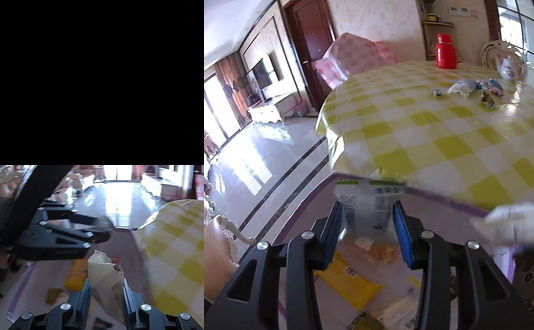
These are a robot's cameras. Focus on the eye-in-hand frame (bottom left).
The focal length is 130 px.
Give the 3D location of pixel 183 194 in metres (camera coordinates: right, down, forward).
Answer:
(1.852, -1.251, 2.371)

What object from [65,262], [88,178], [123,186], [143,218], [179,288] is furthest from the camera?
[123,186]

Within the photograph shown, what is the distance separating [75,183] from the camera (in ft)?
9.742

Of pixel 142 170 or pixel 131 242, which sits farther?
pixel 142 170

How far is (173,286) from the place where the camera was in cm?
19.5

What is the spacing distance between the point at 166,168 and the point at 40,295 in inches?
161.81

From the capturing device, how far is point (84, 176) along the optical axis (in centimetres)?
373.4

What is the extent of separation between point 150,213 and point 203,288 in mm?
2386

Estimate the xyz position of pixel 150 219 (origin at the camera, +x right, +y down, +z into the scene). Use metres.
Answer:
(0.162, -0.096, 0.412)

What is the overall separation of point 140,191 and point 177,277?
3967 mm

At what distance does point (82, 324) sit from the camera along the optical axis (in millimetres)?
68

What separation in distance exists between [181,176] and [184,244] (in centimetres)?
307.1

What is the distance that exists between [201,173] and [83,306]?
2.811 m

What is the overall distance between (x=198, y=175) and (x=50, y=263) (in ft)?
4.873

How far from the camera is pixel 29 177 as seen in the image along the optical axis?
0.263ft

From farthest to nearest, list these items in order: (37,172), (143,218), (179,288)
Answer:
(143,218), (179,288), (37,172)

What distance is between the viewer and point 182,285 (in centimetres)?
19.3

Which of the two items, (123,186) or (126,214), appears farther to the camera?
(123,186)

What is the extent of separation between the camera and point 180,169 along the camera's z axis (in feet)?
7.216

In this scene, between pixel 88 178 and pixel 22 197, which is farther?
pixel 88 178

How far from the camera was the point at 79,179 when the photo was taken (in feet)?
9.898

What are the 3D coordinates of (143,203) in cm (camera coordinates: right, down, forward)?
(95.9, -103.5, 276.3)

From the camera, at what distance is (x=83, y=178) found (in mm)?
3413
